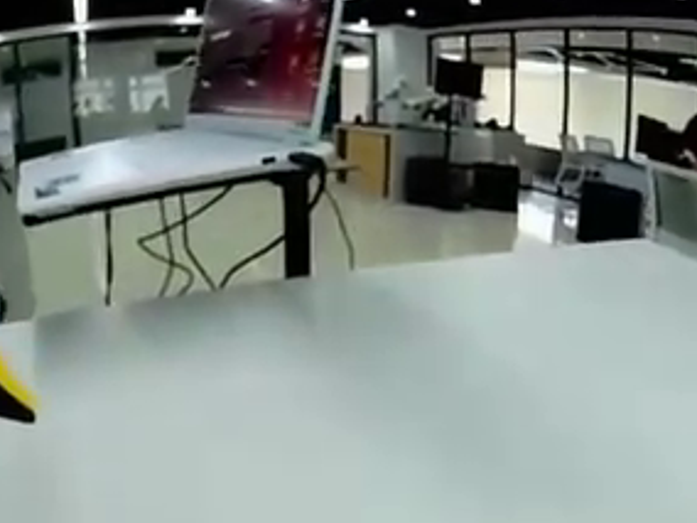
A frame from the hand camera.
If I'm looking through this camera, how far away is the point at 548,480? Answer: Around 27.2 centimetres.
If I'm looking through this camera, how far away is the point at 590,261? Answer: Around 75.1 centimetres.
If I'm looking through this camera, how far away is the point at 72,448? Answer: Around 26.6 centimetres.
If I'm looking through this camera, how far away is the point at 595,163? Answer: Around 493.0 centimetres.
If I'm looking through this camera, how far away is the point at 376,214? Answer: Around 462.8 centimetres.
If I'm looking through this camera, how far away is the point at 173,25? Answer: Around 519.8 centimetres.
